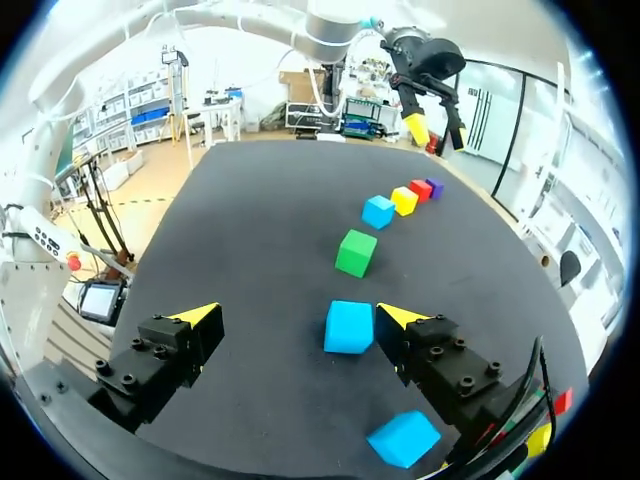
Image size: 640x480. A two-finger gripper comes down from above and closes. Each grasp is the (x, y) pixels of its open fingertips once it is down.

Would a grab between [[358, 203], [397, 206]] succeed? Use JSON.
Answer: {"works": false, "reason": "slips"}

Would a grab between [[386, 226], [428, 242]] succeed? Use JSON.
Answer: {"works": false, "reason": "finger_hits_object"}

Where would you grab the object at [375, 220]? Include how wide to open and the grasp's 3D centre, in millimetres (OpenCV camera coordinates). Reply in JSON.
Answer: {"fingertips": [[355, 208], [398, 223]], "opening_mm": 62, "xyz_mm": [95, -22, 271]}

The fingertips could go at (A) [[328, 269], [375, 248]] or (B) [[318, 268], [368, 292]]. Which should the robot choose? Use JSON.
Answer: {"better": "A", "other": "misses"}

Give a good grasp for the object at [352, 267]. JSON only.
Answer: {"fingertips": [[331, 249], [377, 268]]}

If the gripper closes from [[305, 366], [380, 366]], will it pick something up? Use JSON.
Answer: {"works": false, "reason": "slips"}

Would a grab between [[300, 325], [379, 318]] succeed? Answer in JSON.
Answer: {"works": true}

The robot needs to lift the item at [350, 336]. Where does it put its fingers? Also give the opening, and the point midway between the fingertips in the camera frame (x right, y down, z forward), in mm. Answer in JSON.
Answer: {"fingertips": [[309, 331], [376, 335]], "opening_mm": 53, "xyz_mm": [29, 77, 145]}

